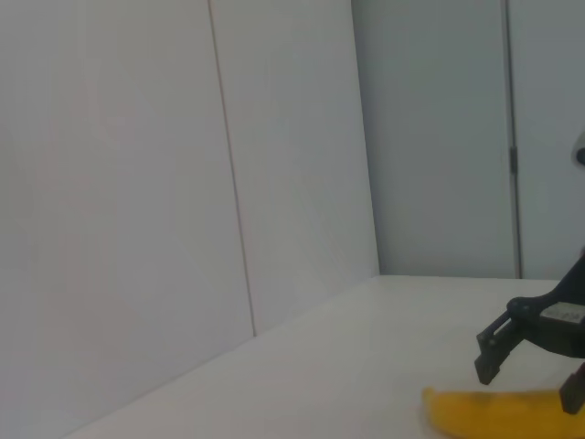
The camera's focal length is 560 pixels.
camera-to-banana at pixel (494,413) distance (millimetres): 441
extra depth of the surface at (281,230) over the surface at (143,340) (millimetres): 191
farther target (the surface at (110,344), the surface at (258,284)): surface at (258,284)
range the surface at (225,323) to the banana at pixel (494,413) (millimetres): 358
the surface at (97,246) depth estimate (millimetres): 559
